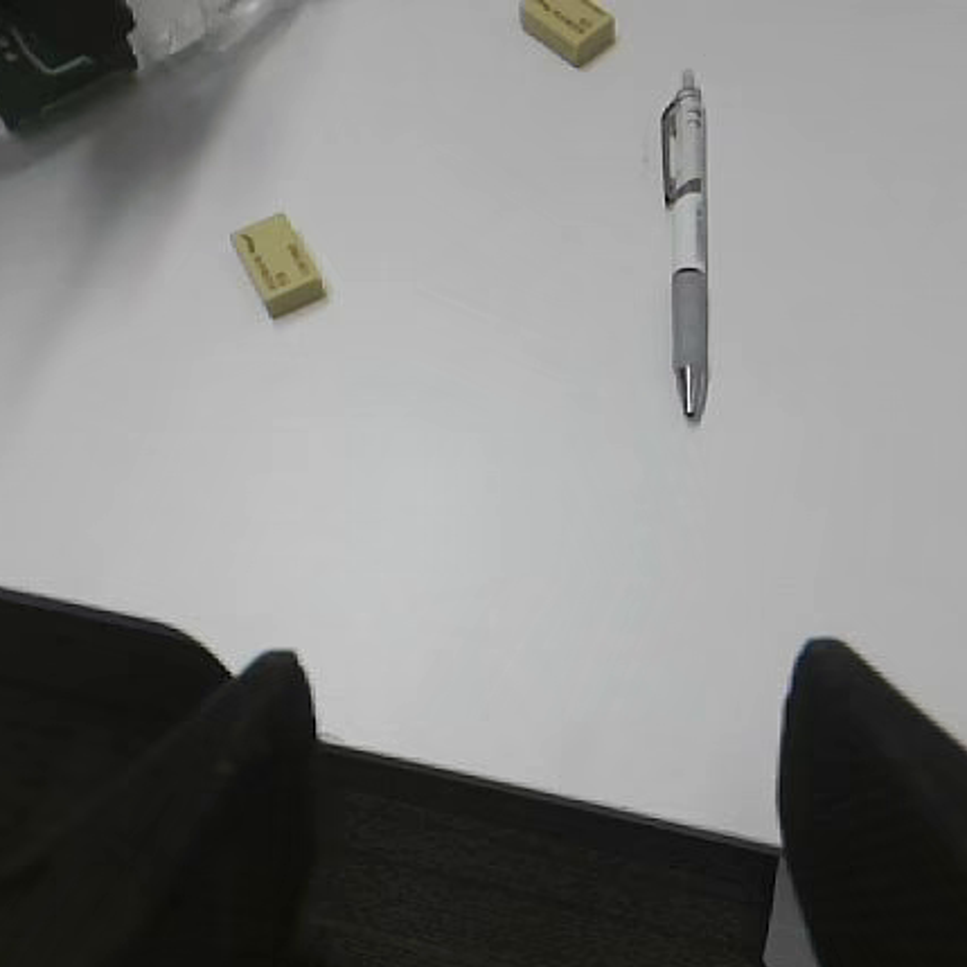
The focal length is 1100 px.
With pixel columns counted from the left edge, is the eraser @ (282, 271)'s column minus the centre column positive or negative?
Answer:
Negative
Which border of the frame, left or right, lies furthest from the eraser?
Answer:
Right
